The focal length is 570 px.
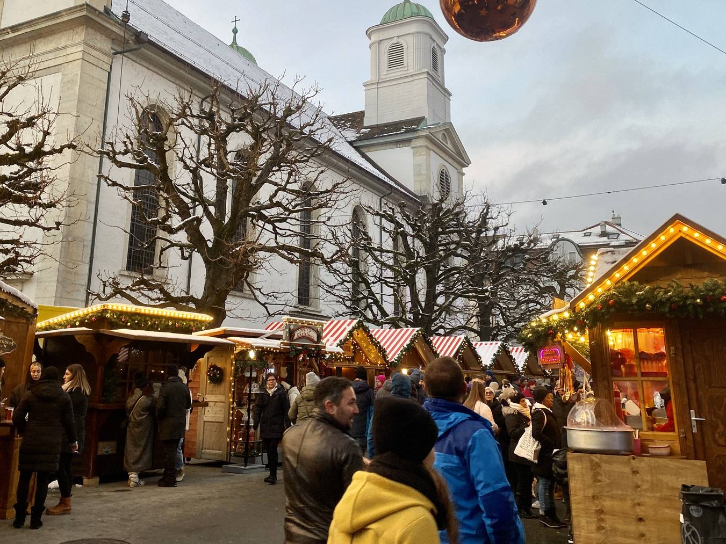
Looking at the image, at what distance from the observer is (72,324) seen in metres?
11.1

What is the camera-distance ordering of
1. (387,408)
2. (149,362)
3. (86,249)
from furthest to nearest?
(86,249) → (149,362) → (387,408)

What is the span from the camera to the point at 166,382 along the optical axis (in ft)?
33.4

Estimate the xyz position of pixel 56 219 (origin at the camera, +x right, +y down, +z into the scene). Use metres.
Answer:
(-9.26, -1.59, 16.56)

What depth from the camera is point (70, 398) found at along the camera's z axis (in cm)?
682

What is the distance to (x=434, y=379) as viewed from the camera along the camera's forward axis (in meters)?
3.33

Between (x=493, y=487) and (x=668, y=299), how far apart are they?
18.5ft

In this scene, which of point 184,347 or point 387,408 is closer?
point 387,408

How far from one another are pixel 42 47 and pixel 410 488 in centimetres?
2162

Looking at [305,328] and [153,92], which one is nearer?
[305,328]

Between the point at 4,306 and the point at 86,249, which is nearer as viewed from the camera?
the point at 4,306

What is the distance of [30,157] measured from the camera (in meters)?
12.0

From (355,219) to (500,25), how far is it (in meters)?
26.8

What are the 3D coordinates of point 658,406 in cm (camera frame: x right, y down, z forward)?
(398, 182, 798)

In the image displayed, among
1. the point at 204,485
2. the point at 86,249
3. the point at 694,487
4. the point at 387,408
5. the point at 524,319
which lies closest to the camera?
the point at 387,408

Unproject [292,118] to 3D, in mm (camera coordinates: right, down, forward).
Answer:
(-3806, -8259, 30323)

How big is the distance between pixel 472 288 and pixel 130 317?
1656cm

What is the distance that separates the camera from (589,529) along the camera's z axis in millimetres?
6424

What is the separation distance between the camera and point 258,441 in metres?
13.5

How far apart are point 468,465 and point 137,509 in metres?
6.57

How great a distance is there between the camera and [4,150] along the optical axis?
17.5 meters

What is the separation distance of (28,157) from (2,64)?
33.7 ft

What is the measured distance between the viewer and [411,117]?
43.7m
